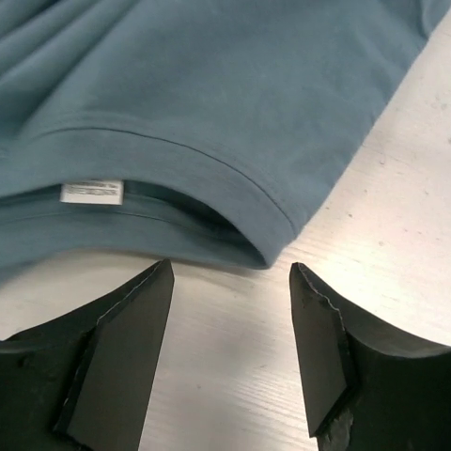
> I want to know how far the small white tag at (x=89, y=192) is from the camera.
15.9 centimetres
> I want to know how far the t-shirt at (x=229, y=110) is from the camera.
16.9 centimetres
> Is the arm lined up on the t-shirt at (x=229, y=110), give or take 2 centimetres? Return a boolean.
false
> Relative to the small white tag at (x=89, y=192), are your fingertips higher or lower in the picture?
lower
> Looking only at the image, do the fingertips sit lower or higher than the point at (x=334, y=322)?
higher
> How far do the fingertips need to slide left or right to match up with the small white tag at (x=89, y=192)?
left: 6.2 centimetres
